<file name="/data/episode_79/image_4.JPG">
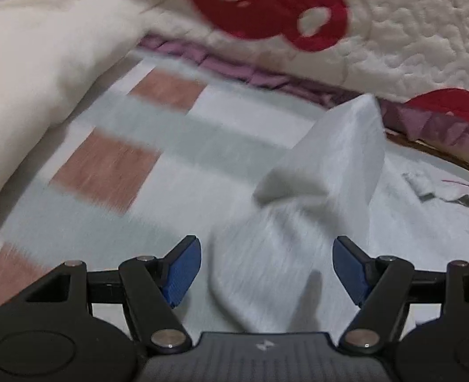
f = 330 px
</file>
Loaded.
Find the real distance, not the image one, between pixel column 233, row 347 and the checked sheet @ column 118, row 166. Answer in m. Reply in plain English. They're about 0.216 meters apart.
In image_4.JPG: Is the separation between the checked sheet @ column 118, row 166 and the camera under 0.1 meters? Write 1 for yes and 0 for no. 0
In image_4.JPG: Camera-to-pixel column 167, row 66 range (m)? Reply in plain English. Looks like 0.366 meters.
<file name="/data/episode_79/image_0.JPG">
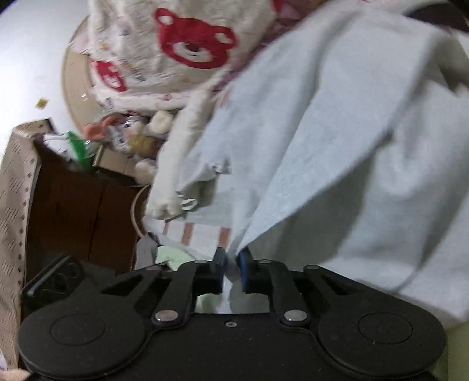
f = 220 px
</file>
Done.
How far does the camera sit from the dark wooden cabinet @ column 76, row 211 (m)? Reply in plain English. Close to 0.685 meters.
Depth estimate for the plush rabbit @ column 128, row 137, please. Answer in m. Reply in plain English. I'd say 0.822 meters.
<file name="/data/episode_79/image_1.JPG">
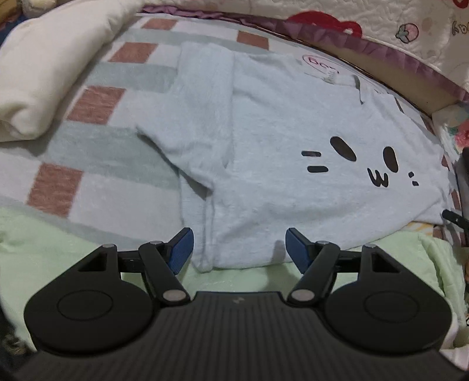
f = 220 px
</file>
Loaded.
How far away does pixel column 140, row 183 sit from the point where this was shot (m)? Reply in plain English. The depth is 0.197 meters.
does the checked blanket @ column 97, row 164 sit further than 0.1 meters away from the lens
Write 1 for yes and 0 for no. 1
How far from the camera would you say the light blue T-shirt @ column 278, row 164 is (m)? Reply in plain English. Roughly 0.233 meters from the viewpoint.
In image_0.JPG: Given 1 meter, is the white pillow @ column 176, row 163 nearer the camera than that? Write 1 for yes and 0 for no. 1
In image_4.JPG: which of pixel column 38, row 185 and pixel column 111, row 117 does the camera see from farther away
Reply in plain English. Pixel column 111, row 117, by depth.
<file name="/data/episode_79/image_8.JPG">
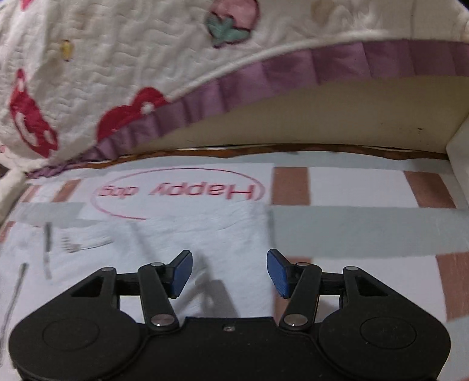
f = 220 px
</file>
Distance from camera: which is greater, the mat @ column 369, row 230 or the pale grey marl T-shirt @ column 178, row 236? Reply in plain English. The pale grey marl T-shirt is further away.
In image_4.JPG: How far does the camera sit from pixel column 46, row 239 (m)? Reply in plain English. I'd estimate 0.193 meters.
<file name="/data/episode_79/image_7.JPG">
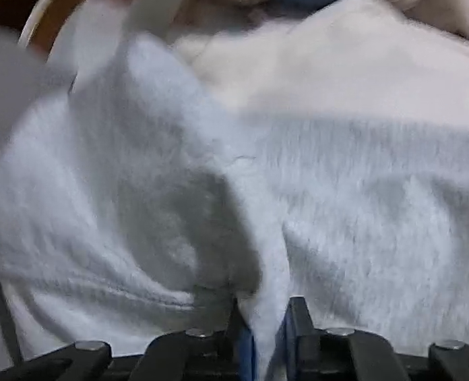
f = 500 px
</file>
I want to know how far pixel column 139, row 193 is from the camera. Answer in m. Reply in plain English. Roughly 0.151 meters.
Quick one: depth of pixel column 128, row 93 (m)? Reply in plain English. 0.161 meters from the camera.
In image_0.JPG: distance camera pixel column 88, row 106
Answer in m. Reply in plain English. I'd say 1.070 meters.
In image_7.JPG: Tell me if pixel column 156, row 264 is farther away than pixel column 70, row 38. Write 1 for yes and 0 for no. 0
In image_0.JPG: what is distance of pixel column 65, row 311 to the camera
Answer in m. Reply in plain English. It's roughly 0.047 meters from the lens.
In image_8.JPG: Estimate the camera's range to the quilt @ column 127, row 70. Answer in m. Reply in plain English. I'd say 0.269 meters.
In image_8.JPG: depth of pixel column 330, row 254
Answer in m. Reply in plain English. Roughly 0.186 meters from the viewpoint.
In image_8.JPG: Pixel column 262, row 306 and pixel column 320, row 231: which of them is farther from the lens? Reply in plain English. Pixel column 320, row 231 is the more distant one.
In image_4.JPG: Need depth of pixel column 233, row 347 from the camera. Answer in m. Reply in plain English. 0.062 meters, roughly.
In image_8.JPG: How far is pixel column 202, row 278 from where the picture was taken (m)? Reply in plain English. 0.192 meters or so.
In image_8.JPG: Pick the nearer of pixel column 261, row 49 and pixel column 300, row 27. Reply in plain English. Closer: pixel column 300, row 27
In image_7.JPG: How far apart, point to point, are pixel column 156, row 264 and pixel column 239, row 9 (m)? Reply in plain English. I get 0.421 meters.
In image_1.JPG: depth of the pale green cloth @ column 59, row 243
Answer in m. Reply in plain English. 0.143 meters from the camera.
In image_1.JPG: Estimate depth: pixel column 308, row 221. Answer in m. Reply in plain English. It's 0.212 meters away.
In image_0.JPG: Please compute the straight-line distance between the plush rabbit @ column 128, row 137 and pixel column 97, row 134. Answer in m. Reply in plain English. roughly 0.203 meters
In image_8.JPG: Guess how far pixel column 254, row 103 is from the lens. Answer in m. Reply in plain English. It's about 0.278 meters away.
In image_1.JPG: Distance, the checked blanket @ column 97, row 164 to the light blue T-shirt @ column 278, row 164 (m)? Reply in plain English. Approximately 0.195 meters.
